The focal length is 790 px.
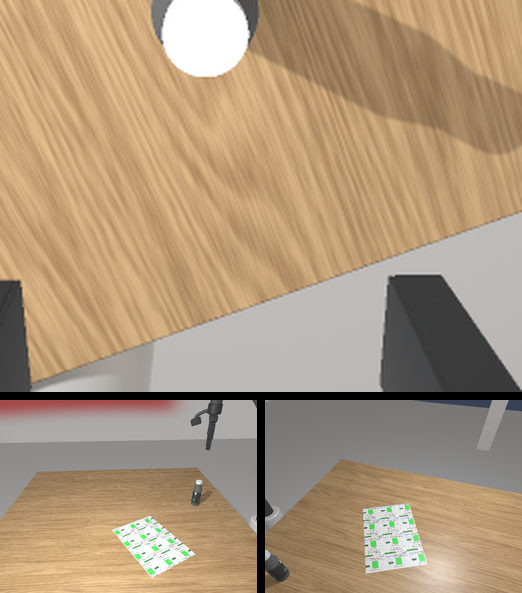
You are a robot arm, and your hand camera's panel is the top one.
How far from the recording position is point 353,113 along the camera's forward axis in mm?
428

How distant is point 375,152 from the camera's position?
17.24 inches

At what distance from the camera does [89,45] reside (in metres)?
0.403

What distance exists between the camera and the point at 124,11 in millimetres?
397

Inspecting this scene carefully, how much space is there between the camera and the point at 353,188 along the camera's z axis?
446 millimetres

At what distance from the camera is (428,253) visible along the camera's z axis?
1.408m
